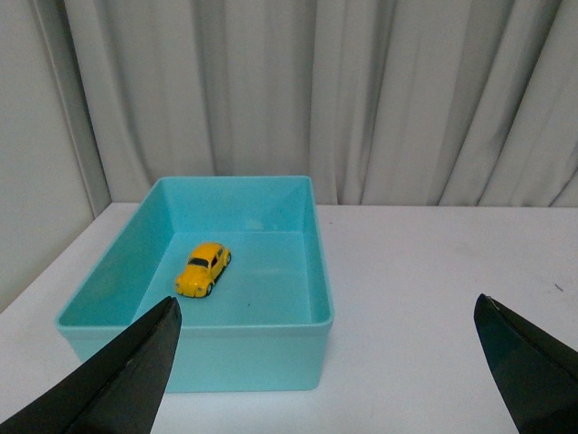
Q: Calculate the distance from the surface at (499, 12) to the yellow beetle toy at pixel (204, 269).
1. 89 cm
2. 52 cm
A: 2.
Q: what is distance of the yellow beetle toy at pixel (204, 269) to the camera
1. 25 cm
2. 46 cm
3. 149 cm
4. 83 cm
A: 2.
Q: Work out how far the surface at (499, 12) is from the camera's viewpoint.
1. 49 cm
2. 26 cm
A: 1.
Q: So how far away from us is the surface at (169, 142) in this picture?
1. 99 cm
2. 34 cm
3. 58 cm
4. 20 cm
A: 3.
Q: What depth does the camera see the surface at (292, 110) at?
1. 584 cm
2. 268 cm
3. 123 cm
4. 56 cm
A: 4.
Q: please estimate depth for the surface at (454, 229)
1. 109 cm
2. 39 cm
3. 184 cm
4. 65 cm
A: 4.
